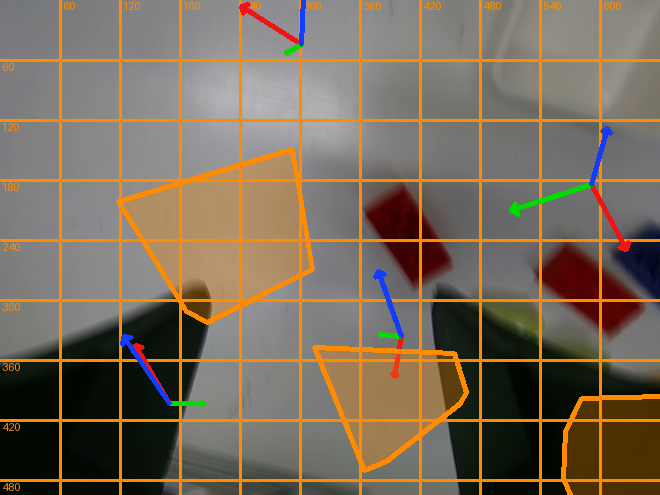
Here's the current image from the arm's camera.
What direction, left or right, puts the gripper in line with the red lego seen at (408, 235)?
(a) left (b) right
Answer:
(b) right
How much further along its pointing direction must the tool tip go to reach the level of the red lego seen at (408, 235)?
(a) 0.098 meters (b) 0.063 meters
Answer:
(a) 0.098 meters
